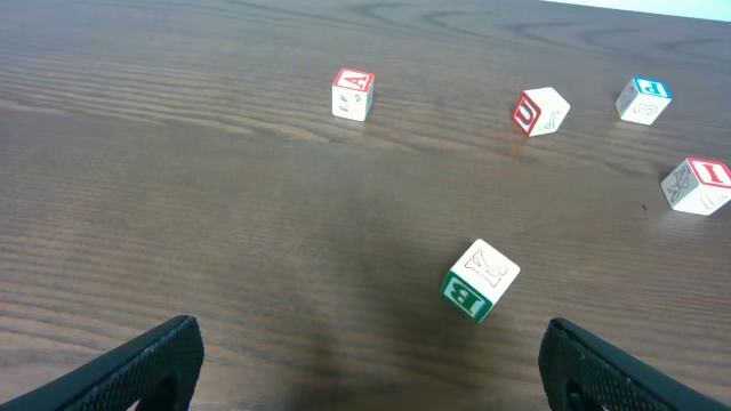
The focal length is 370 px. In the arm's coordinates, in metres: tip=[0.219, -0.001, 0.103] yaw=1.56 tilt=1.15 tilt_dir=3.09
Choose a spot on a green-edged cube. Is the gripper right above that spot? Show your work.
Green-edged cube: at (483, 273)
Spot straight below the gripper: below the picture
Offset right in the picture ≈ 0.073 m
Offset up in the picture ≈ 0.068 m
Picture right, in the arm's axes = (cos(yaw), sin(yaw)) = (cos(1.56), sin(1.56)) = (0.011, 1.000)
Picture up, in the arm's axes = (-sin(yaw), cos(yaw)) = (-1.000, 0.011)
Move = offset right × picture right + offset up × picture up = 0.073 × (0.011, 1.000) + 0.068 × (-1.000, 0.011) = (-0.067, 0.074) m
New position = tip + move = (0.219, -0.001) + (-0.067, 0.074) = (0.152, 0.073) m
Length of the move = √((-0.067)² + 0.074²) = 0.100 m
Lined up (within 0.02 m)? 0.100 ≥ 0.02, so no
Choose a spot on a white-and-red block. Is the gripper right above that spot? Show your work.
White-and-red block: at (541, 109)
Spot straight below the gripper: below the picture
Offset right in the picture ≈ 0.155 m
Offset up in the picture ≈ 0.226 m
Picture right, in the arm's axes = (cos(yaw), sin(yaw)) = (cos(1.56), sin(1.56)) = (0.011, 1.000)
Picture up, in the arm's axes = (-sin(yaw), cos(yaw)) = (-1.000, 0.011)
Move = offset right × picture right + offset up × picture up = 0.155 × (0.011, 1.000) + 0.226 × (-1.000, 0.011) = (-0.224, 0.157) m
New position = tip + move = (0.219, -0.001) + (-0.224, 0.157) = (-0.005, 0.156) m
Length of the move = √((-0.224)² + 0.157²) = 0.274 m
Lined up (within 0.02 m)? 0.274 ≥ 0.02, so no
